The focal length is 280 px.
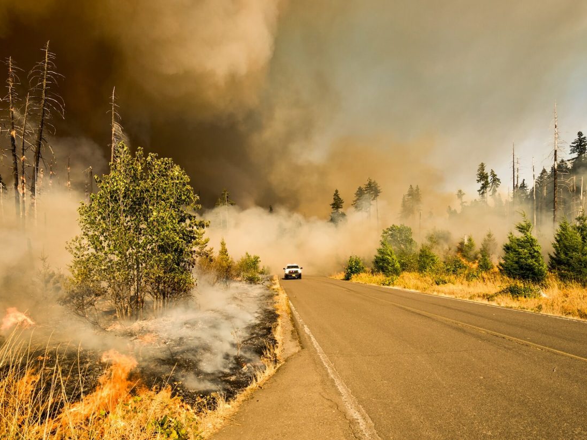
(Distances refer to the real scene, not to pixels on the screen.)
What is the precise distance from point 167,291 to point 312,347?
6137mm

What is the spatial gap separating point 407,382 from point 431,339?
9.26 feet

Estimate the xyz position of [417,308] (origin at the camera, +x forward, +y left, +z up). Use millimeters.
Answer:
(11567, -4929, -3547)

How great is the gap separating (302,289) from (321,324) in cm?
1103

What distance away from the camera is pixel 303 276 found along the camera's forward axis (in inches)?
1778

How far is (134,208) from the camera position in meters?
9.46

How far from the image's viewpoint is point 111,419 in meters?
3.09

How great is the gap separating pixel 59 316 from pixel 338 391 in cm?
1024

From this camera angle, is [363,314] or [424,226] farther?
[424,226]

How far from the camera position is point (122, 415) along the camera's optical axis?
3.52 m

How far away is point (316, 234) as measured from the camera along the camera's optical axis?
71.5m

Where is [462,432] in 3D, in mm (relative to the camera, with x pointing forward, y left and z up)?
(3330, -1919, -2426)

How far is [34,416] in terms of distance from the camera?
13.2 ft

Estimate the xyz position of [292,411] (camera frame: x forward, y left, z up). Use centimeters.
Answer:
(397, 3, -268)

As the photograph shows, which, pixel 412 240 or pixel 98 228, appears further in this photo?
pixel 412 240

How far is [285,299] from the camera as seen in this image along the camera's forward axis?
1501cm

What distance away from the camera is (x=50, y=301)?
1108 cm

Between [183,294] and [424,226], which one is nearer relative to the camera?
[183,294]

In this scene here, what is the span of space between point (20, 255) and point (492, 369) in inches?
1031

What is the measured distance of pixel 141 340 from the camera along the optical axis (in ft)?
25.4

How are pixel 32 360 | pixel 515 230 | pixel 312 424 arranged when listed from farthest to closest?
1. pixel 515 230
2. pixel 32 360
3. pixel 312 424

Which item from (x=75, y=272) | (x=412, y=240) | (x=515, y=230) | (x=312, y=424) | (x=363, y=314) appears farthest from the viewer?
(x=515, y=230)

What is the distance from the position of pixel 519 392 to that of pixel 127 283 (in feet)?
33.6
